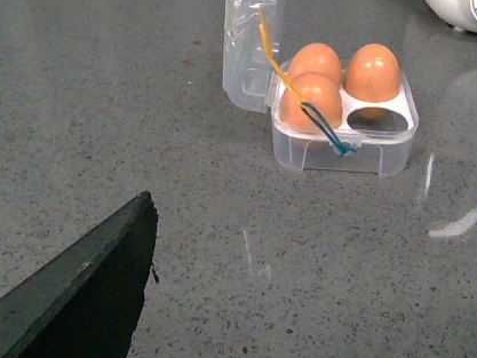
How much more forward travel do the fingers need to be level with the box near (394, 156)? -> 17.0 cm from the fingertips.
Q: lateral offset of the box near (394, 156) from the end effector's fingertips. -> Around 5.2 cm to the right.
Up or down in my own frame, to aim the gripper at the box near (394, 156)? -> Shift down.
